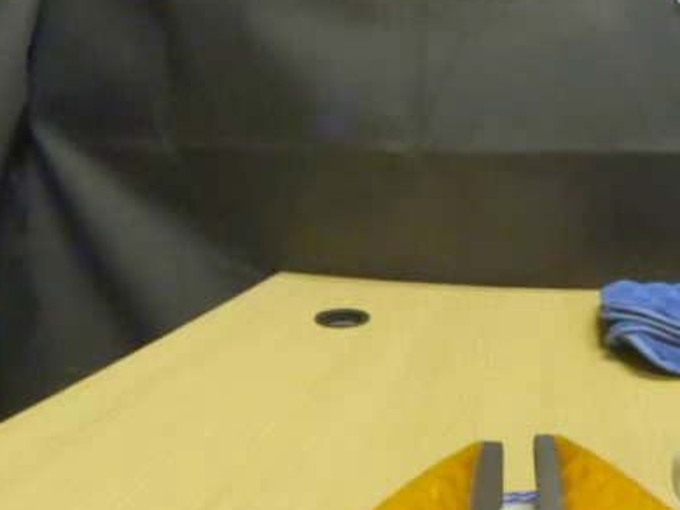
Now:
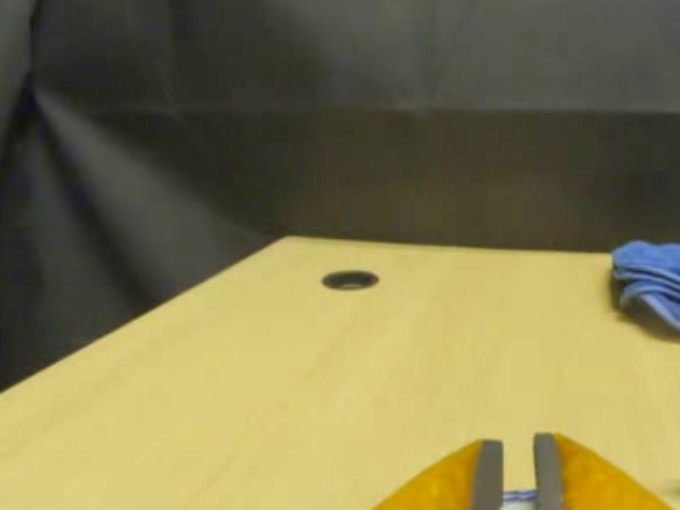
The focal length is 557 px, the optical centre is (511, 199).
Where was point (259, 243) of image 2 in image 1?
[253, 279]
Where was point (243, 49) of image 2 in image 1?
[237, 86]
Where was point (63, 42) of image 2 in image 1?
[59, 75]
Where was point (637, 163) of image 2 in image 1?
[624, 199]
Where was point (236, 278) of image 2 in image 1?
[231, 314]
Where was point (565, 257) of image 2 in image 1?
[553, 295]
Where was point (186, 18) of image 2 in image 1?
[180, 54]
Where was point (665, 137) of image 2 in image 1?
[652, 173]
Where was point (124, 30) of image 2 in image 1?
[120, 64]
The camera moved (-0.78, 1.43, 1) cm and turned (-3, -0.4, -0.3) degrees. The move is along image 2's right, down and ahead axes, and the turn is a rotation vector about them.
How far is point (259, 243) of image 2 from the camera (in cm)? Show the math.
In image 1: (253, 279)
Lens distortion: too large to triangulate
Depth by eye ≈ 70.2 cm
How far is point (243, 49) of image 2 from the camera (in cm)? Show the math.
In image 1: (237, 86)
Lens distortion: too large to triangulate
Depth by eye ≈ 60.6 cm
